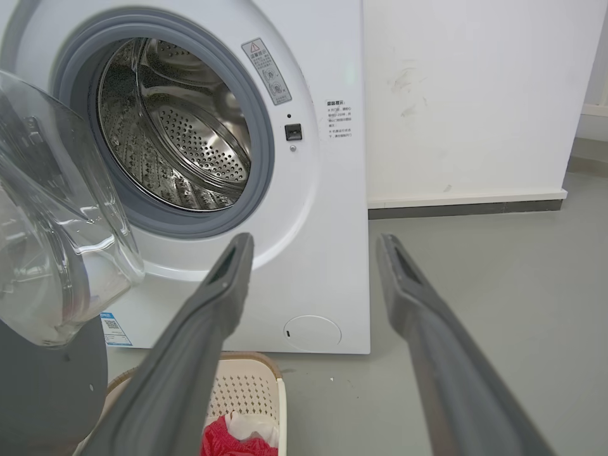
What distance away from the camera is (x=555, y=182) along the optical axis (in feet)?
3.208

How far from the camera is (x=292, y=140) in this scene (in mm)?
438

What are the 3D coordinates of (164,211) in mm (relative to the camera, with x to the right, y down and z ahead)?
(-259, -31, 587)

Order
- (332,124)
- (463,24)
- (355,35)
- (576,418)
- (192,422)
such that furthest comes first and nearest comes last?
(463,24), (576,418), (332,124), (355,35), (192,422)

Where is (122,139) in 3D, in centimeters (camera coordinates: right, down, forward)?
(-42.3, -20.5, 73.0)

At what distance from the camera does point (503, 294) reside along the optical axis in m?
0.754

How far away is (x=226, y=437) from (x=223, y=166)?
0.637 m

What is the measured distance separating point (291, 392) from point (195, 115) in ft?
2.275

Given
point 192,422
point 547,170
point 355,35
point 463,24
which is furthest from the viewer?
point 547,170

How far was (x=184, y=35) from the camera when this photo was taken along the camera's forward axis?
382 mm

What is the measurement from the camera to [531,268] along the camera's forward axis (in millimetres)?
815

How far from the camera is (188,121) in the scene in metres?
0.824

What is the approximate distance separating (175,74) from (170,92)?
0.048m

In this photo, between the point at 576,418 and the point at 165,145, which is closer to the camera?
the point at 576,418

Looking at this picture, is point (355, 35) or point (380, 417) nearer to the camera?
point (355, 35)

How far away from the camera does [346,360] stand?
0.666 meters

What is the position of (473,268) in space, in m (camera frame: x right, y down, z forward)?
(0.456, 0.109, 0.846)

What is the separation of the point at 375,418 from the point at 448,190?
757 millimetres

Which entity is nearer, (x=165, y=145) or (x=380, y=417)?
(x=380, y=417)

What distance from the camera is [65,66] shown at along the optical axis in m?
0.430

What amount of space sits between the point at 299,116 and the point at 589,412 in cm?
67.8

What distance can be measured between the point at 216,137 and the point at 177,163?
0.452 feet

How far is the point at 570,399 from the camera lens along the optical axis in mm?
529
